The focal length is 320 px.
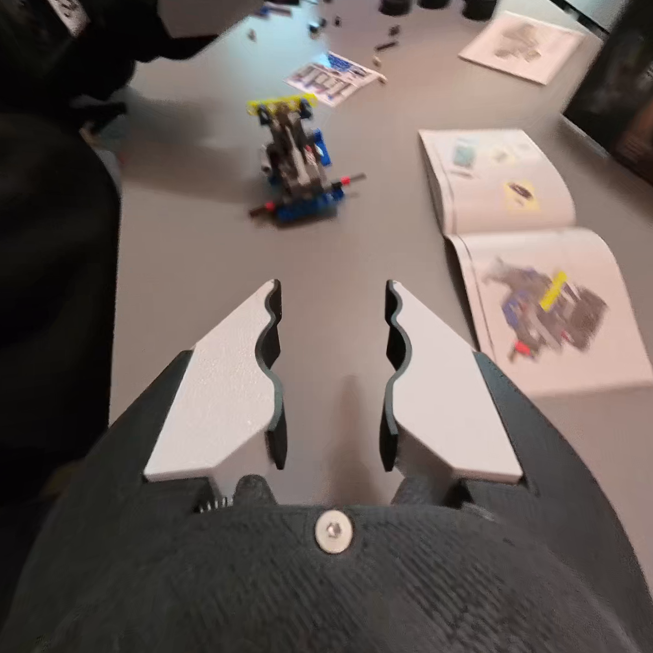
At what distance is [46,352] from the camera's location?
22.3cm

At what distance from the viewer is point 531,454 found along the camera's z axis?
0.215ft

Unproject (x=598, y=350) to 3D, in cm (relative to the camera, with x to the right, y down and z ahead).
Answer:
(17.7, 1.5, 20.3)

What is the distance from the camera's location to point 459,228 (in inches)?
9.81

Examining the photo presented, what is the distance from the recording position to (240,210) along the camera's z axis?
10.71 inches

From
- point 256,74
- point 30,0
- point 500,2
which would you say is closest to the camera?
point 30,0

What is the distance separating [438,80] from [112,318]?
0.41 m

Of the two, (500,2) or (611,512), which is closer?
(611,512)

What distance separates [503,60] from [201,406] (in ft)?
1.63

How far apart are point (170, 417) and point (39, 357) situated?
0.22 meters

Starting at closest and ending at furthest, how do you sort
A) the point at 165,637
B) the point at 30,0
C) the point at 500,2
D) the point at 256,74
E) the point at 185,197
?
the point at 165,637
the point at 30,0
the point at 185,197
the point at 256,74
the point at 500,2

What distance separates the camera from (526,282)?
8.53 inches

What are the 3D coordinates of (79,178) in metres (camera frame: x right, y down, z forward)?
(-0.212, -0.128, 0.270)

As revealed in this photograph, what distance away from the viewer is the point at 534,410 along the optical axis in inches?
2.93

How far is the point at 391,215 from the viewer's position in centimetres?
26.4

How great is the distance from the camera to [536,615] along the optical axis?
0.04 metres

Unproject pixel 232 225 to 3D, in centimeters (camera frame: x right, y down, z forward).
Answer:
(-7.9, -8.6, 26.5)

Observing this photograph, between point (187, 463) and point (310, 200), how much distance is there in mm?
227

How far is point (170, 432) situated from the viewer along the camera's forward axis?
7.1 cm

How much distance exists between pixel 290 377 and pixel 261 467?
13.4 centimetres

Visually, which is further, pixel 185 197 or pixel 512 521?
pixel 185 197

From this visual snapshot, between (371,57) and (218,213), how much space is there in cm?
29.2

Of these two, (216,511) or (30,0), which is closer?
(216,511)
